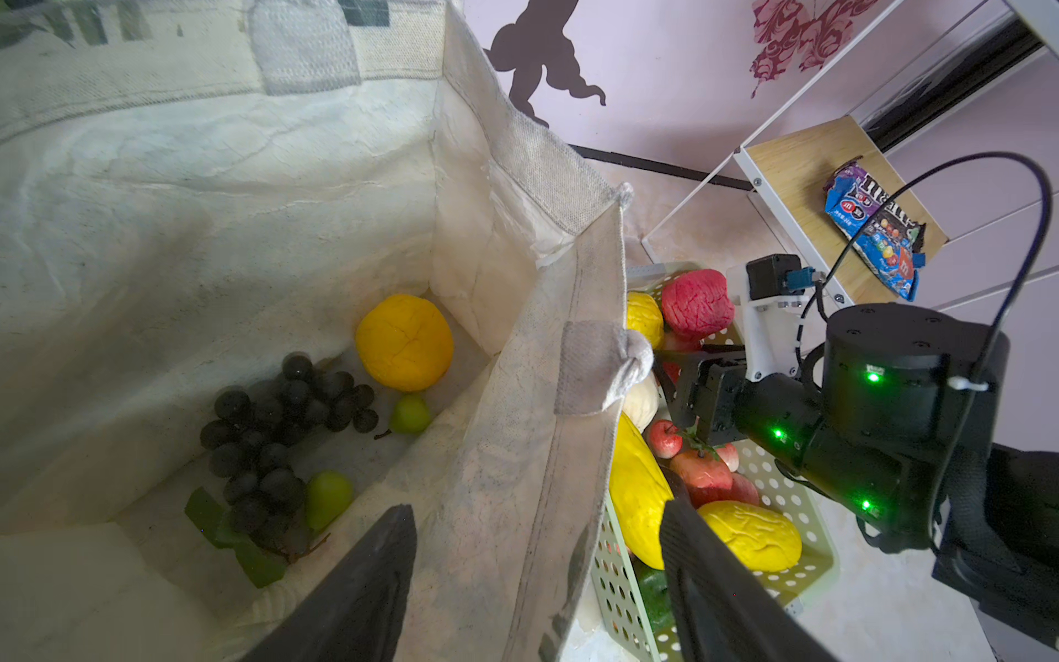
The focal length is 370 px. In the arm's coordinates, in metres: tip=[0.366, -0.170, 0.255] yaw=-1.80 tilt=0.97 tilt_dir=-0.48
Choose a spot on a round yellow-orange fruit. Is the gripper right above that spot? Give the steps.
Round yellow-orange fruit: pixel (404, 341)
Where the gripper would land: (479, 523)
Error right in the image ≈ -0.038 m
Error up in the image ≈ 0.111 m
Image right, in the arm's axes = (cos(yaw), sin(yaw)) = (cos(-1.80), sin(-1.80)) = (-0.227, -0.974)
Image up, in the arm's axes = (-sin(yaw), cos(yaw)) = (0.974, -0.227)
Move = error right × image right + error up × image up = -0.038 × (-0.227, -0.974) + 0.111 × (0.974, -0.227) = (0.117, 0.012) m
Goal = tip + move = (0.366, -0.170) + (0.117, 0.012) = (0.483, -0.158) m
Distance to move = √(0.117² + 0.012²) = 0.118 m
Lined up (within 0.02 m)? 0.118 ≥ 0.02, so no
